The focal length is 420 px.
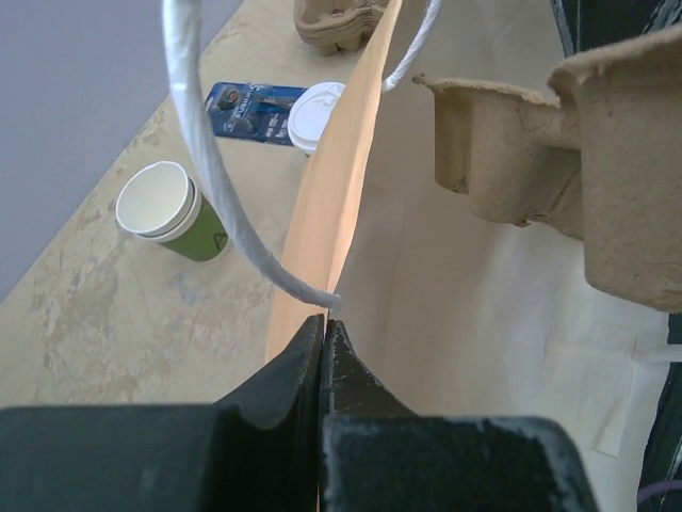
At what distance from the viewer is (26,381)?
0.548 meters

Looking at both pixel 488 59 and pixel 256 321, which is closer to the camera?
pixel 488 59

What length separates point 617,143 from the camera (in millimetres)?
84

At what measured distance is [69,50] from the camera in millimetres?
556

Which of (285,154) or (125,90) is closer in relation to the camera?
(285,154)

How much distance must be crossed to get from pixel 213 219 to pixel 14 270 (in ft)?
1.167

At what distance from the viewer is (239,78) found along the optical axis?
0.673m

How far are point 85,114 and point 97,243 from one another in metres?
0.190

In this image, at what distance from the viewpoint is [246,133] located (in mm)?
616

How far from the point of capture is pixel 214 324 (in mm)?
514

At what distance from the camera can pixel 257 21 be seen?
717 mm

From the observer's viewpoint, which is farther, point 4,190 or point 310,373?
point 4,190

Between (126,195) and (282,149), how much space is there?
0.730ft

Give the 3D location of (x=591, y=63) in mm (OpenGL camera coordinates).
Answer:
(46, 37, -78)

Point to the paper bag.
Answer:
(459, 320)

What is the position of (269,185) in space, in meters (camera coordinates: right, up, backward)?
(-0.109, 0.103, -0.576)

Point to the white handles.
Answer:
(205,164)

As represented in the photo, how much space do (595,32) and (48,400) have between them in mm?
662

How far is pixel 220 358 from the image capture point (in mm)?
496
